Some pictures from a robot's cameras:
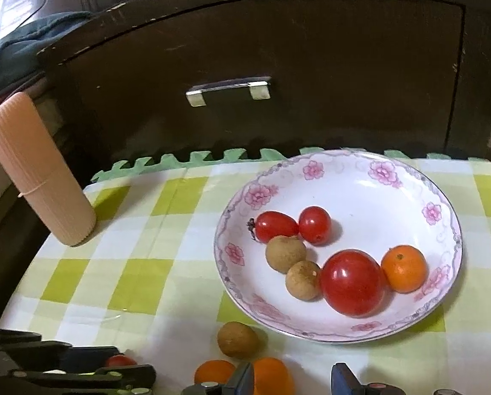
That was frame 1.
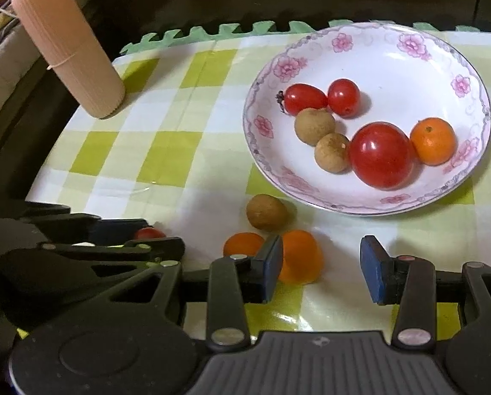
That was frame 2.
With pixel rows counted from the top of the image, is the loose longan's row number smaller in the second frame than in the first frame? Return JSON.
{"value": "yes"}
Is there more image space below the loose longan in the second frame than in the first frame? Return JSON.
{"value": "yes"}
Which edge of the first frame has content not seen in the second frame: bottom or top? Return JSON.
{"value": "top"}
